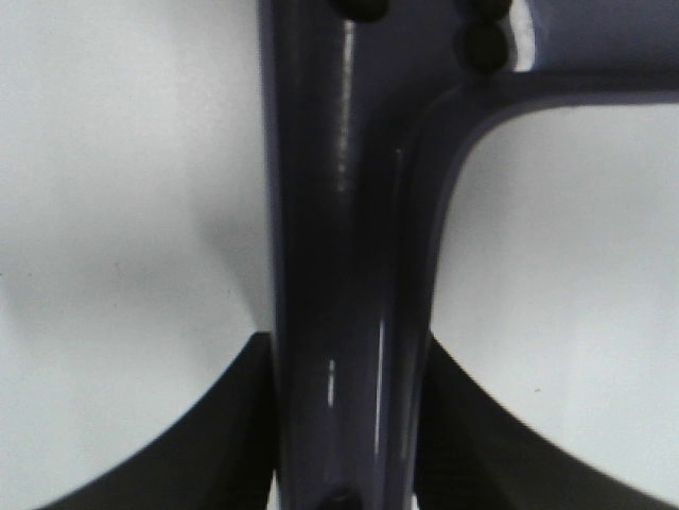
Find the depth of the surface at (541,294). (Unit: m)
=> It's about 0.141m away.
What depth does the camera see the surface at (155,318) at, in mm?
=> Looks like 131mm.
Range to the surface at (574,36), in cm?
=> Close to 10.2cm.
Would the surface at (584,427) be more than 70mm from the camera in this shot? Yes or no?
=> yes
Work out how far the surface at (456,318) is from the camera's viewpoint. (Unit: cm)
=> Looks like 14.1cm.
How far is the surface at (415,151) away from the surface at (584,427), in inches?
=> I get 4.4in.
